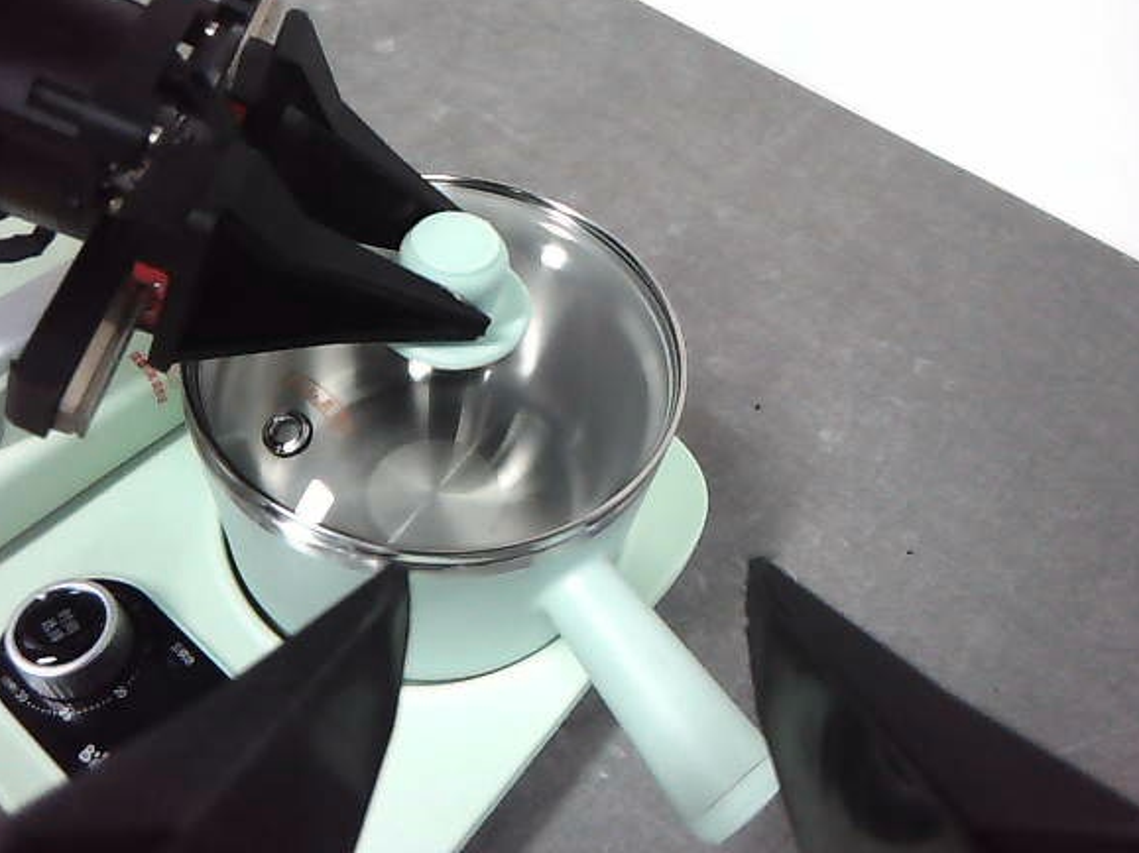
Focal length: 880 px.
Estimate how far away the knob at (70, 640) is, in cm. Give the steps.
Real span ≈ 3.7 cm
Edge pixels: (29, 599), (113, 683)
Span in pixels = √((113 - 29)² + (683 - 599)²) = 119 px
Distance = focal length · real span / span in pixels = 880 · 3.7 / 119 = 27.4 cm
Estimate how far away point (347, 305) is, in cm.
23.2
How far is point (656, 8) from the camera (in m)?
0.72
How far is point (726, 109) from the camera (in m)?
0.65
